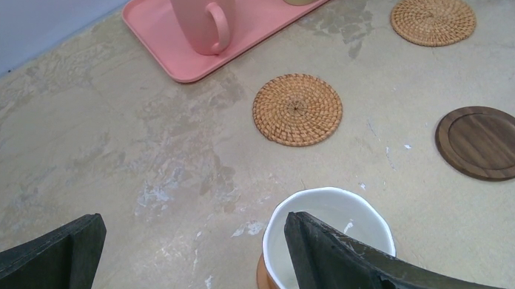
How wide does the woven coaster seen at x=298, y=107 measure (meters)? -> 0.105 meters or so.
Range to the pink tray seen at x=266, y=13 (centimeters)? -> Somewhere near 47.5 centimeters.
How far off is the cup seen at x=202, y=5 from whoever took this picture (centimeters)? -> Estimated at 36.9 centimeters.
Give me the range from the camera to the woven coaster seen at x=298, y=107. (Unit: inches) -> It's roughly 15.4 inches from the lens.
